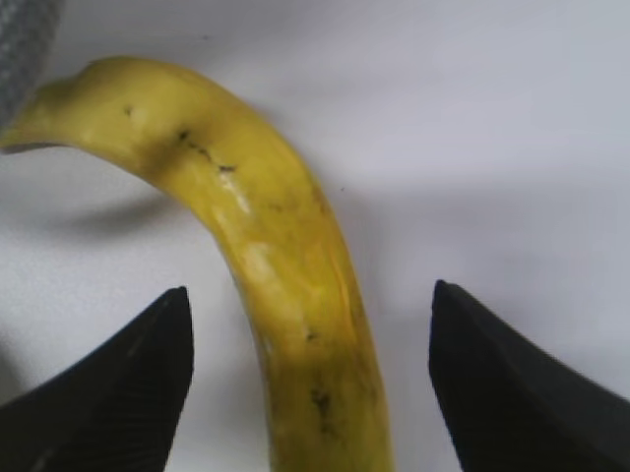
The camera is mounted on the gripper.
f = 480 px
How far am I from the banana at (296, 296), measured at the fingertips? Measure in mm. 9 mm
